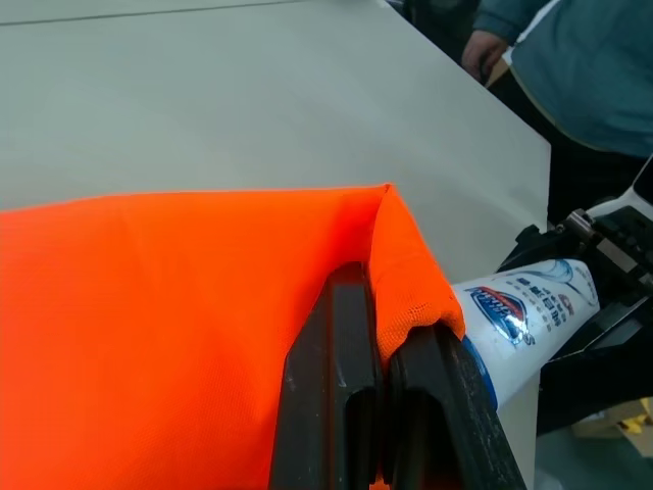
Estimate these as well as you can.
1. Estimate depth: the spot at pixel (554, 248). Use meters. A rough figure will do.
Close to 0.21 meters.
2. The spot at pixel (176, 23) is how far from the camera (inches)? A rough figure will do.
Estimated at 12 inches.
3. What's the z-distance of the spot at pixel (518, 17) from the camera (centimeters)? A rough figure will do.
73 centimeters from the camera.
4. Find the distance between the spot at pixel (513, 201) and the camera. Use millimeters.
The depth is 447 millimeters.
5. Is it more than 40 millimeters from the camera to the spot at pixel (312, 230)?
yes
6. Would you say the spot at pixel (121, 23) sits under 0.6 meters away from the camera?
yes
